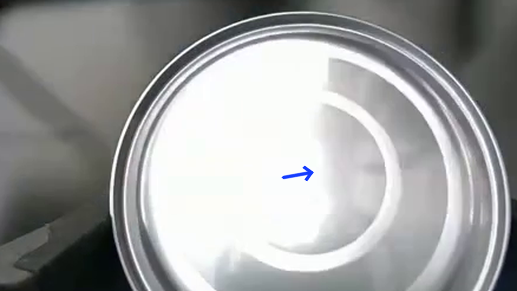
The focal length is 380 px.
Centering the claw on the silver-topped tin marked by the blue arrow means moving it zero centimetres right and one centimetre up.
